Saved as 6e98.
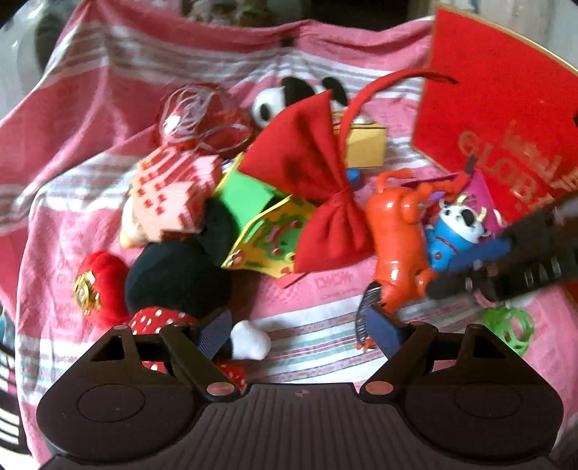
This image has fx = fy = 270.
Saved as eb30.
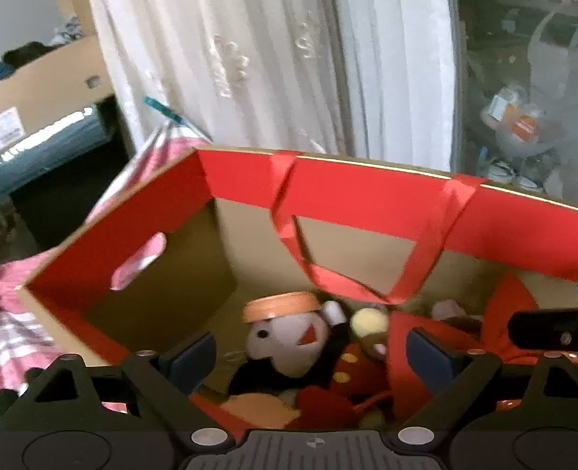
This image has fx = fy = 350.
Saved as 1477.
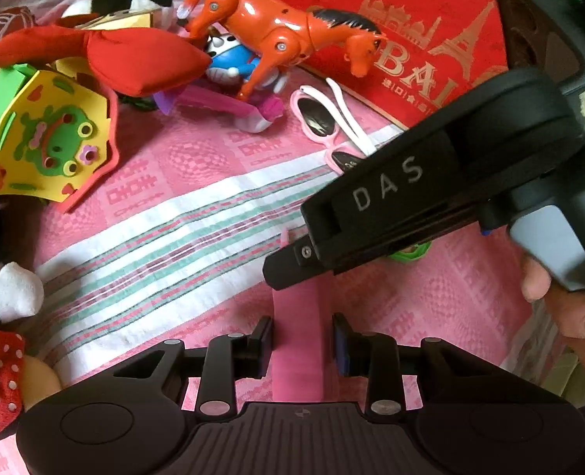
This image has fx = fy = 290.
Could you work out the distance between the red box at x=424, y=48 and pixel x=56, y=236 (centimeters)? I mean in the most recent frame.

36

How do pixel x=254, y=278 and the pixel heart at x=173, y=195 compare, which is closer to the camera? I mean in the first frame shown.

pixel heart at x=173, y=195

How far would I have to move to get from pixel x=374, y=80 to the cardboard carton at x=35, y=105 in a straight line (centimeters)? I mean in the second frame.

64

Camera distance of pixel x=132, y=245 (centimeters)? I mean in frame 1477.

17

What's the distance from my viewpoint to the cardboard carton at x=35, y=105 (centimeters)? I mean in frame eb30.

44

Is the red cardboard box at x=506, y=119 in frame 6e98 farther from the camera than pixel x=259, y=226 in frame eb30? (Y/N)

N.

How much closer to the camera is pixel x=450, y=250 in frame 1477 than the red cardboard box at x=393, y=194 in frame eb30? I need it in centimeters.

7

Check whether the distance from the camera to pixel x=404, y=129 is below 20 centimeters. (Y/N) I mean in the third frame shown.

N.

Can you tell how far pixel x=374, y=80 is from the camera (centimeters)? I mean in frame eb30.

65

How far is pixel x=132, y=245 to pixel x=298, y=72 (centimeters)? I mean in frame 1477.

28

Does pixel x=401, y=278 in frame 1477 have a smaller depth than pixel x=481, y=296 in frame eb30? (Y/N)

Y.

